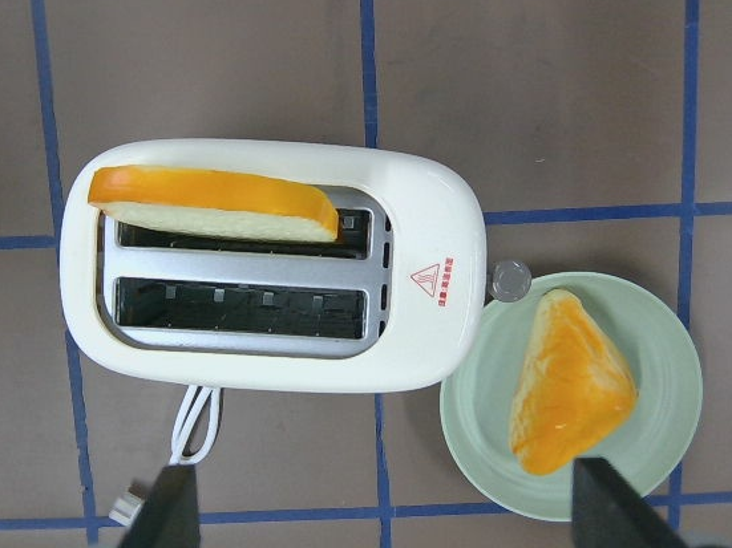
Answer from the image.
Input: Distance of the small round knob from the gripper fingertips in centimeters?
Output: 19.8 centimetres
